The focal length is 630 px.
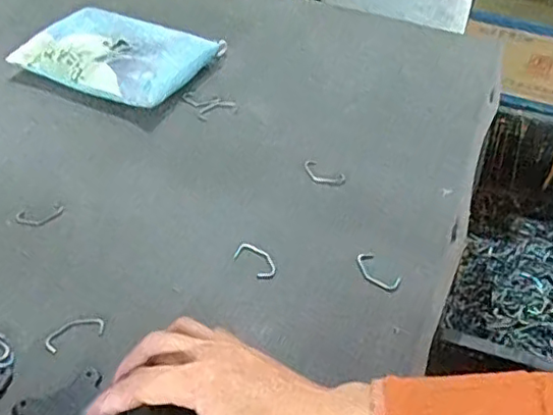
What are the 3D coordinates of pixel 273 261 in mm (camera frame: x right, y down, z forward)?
(-2, 40, 469)

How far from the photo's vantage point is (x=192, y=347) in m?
0.357

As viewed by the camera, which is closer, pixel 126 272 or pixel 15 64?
pixel 126 272

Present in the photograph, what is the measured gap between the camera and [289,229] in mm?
490

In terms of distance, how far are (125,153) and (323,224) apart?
0.187m

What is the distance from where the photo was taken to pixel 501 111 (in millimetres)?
713

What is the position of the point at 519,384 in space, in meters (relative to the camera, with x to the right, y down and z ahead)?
(0.125, 0.091, 0.323)

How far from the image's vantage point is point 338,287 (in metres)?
0.452

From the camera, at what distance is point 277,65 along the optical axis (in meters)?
0.656

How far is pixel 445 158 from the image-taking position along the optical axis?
1.847 feet

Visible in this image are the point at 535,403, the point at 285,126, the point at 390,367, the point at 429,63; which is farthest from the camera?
the point at 429,63

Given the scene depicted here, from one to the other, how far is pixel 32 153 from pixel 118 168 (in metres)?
0.076

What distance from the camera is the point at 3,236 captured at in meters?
0.484

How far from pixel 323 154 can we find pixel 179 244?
0.151m

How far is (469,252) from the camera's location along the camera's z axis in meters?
0.705

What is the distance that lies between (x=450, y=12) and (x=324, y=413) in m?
1.441

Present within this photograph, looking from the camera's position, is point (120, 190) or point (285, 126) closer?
point (120, 190)

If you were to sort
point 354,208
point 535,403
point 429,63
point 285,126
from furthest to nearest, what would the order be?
point 429,63, point 285,126, point 354,208, point 535,403

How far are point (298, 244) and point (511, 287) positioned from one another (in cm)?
28.4

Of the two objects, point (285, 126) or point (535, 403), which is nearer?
point (535, 403)

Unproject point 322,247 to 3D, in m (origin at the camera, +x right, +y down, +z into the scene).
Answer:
(0.035, 0.030, 0.481)

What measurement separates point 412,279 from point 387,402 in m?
0.149

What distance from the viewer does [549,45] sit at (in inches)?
61.72
